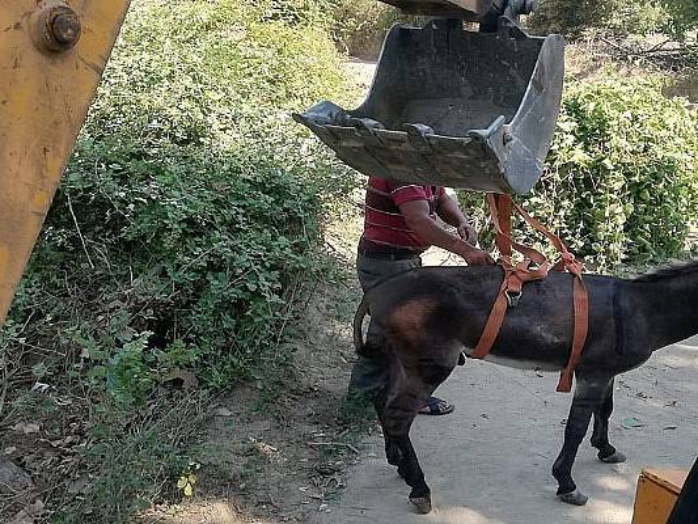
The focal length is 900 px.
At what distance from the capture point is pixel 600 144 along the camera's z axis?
8.47 m

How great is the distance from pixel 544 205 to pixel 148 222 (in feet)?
13.3

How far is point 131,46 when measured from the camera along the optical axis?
871cm

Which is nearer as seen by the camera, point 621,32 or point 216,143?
point 216,143

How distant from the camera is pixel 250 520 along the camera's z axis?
471 centimetres

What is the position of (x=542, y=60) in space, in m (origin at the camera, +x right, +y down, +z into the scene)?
(0.58, -0.60, 2.69)

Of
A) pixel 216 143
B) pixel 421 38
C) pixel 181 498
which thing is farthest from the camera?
pixel 216 143

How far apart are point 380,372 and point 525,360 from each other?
4.02 ft

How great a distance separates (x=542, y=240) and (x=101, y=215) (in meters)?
4.23

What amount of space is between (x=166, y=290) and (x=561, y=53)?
337 cm

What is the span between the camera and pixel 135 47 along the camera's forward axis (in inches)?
340

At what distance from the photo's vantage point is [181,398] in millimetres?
5336

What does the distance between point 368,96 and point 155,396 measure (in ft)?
9.53

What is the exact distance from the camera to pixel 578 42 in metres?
19.8

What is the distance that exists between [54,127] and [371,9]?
908 inches

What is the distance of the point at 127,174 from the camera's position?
612 centimetres

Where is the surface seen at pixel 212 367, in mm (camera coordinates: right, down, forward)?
(-837, 648, 5525)

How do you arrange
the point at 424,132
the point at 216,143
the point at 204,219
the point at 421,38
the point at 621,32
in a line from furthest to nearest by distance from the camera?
the point at 621,32, the point at 216,143, the point at 204,219, the point at 421,38, the point at 424,132

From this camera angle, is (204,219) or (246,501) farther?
(204,219)

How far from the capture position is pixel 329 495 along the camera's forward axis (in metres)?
4.93

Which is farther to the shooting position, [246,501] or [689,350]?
[689,350]

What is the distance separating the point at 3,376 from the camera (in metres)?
5.34

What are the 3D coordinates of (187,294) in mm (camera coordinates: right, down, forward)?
(-1010, 201, 5641)
